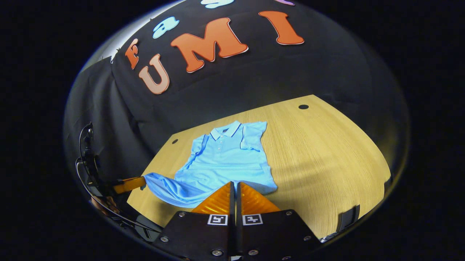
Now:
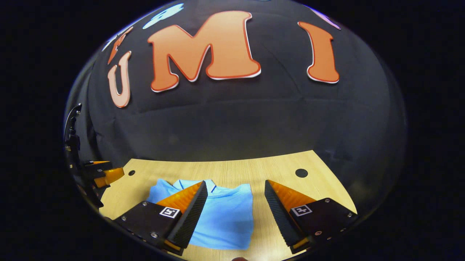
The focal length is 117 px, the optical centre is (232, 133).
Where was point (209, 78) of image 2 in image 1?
[222, 58]
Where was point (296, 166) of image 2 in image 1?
[299, 104]
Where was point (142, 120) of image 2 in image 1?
[182, 94]
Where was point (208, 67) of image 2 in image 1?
[219, 52]
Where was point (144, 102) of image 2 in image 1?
[181, 82]
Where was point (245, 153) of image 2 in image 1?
[259, 102]
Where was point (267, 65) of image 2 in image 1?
[251, 43]
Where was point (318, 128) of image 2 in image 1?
[307, 75]
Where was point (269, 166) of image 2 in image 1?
[279, 107]
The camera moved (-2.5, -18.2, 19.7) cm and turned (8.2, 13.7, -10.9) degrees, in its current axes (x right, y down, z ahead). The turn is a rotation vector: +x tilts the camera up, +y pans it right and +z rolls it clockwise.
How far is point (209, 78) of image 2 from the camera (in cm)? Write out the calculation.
Same point in image 1: (222, 58)
Lens distortion: too large to triangulate
Depth by eye ≈ 27.7 cm
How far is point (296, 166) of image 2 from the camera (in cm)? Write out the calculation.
Same point in image 1: (299, 104)
Lens distortion: too large to triangulate
Depth by eye ≈ 39.7 cm
